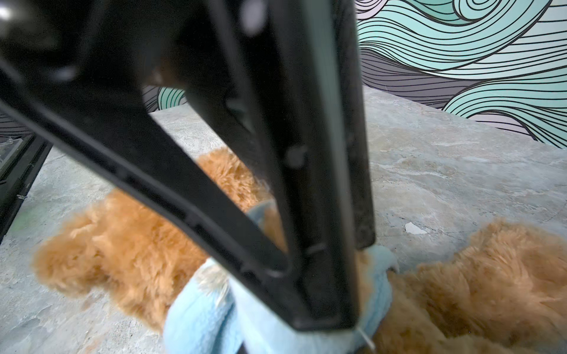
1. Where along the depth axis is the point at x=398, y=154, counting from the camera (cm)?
The depth is 32.0 cm.
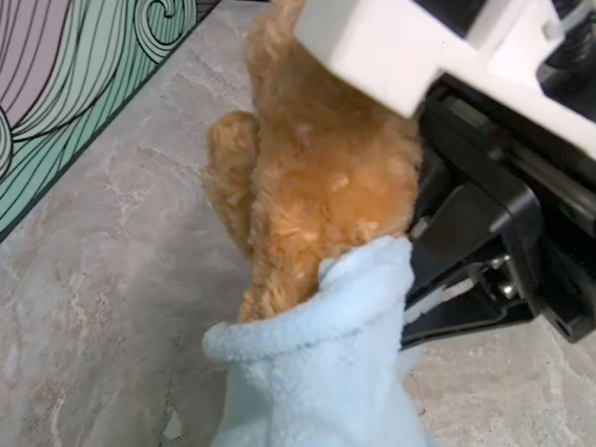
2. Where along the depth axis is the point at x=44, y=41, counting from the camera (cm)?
The depth is 56.5 cm.
